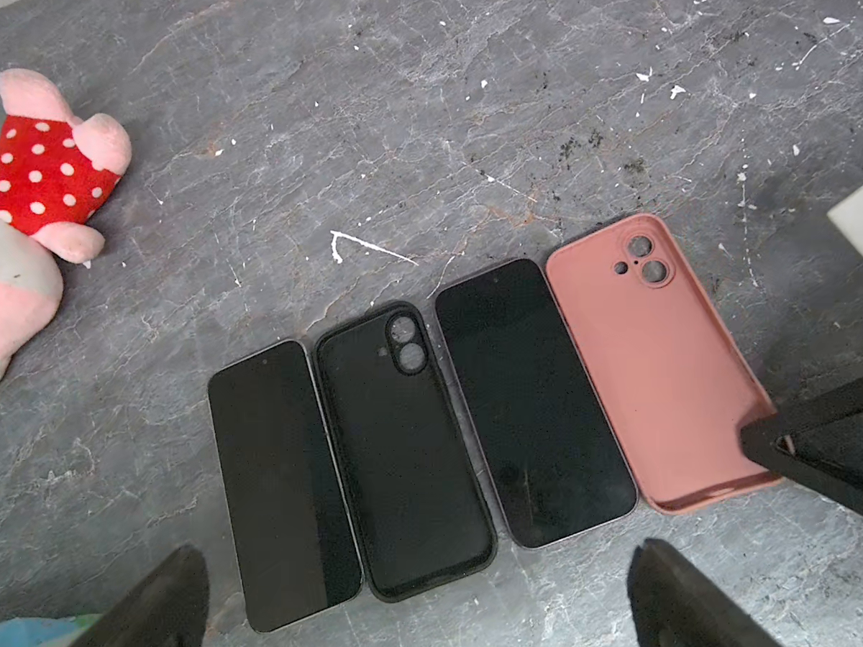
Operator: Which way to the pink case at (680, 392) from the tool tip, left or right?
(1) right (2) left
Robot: 1
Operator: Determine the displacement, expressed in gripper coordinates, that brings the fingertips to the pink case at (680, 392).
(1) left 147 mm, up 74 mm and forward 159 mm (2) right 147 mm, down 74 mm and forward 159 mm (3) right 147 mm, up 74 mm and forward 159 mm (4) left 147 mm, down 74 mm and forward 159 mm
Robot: 2
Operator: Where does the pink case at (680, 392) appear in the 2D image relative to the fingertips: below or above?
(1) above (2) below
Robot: 1
